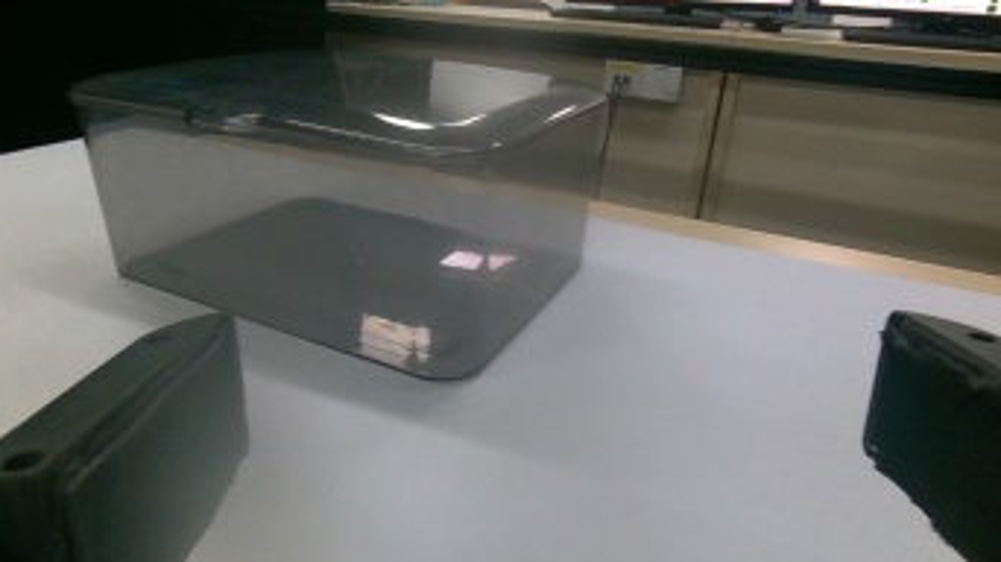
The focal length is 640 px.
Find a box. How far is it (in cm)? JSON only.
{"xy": [343, 194], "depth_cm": 24.8}
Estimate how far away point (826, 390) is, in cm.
27.3
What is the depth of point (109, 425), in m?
0.062
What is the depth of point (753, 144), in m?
1.431
